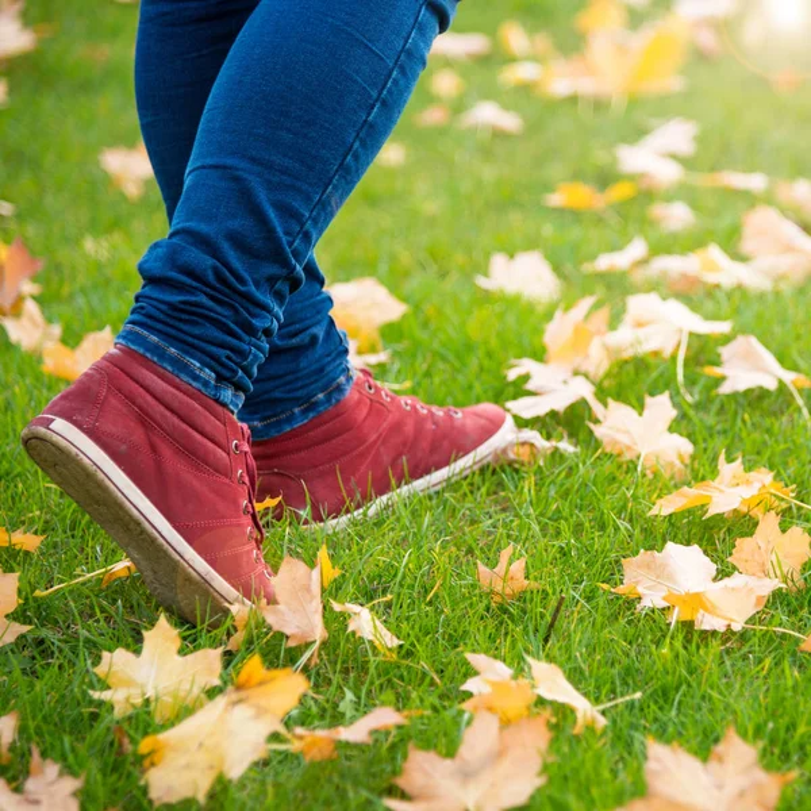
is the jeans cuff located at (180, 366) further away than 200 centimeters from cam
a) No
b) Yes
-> a
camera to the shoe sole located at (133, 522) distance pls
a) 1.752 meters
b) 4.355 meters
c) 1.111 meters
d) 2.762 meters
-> c
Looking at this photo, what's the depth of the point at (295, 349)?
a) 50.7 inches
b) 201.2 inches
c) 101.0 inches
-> a
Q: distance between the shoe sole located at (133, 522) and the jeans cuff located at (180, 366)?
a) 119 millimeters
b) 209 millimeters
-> a
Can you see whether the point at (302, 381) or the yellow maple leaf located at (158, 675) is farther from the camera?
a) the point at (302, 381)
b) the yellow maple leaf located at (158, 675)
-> a
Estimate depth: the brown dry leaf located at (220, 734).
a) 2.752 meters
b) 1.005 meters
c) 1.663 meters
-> b
